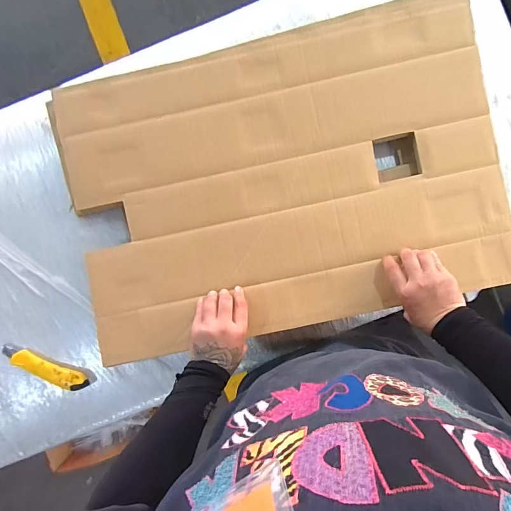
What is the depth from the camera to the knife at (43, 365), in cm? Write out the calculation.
Edge pixels: (2, 350), (93, 382)
Real span parallel to the image plane ≈ 17.4 cm
Apparent span = √((93 − 2)² + (382 − 350)²) = 96 px
Focal length ≈ 350 px
Distance = focal length × real span ÷ apparent span = 350 × 17.4 ÷ 96 = 63.4 cm
